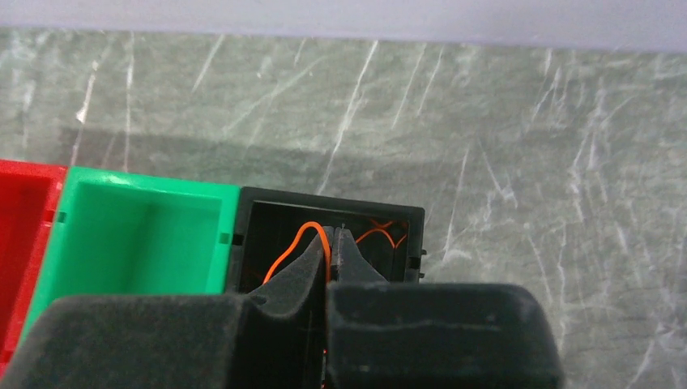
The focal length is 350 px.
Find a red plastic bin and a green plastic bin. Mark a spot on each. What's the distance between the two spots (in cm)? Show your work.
Red plastic bin: pixel (29, 208), depth ≈ 31.3 cm
Green plastic bin: pixel (144, 227), depth ≈ 30.3 cm
Difference in the image plane ≈ 11.1 cm
Depth difference = 31.3 − 30.3 = 1.0 cm
Straight-line distance = √(difference in the image plane² + depth difference²) = √(11.1² + 1.0²) = 11.1 cm
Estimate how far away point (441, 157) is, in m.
0.310
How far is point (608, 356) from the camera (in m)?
0.274
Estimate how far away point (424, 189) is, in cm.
30.5
